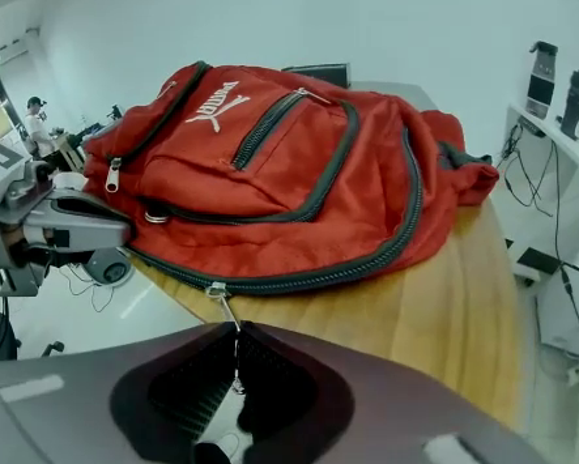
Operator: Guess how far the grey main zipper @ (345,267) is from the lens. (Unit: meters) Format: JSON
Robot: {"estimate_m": 0.102}
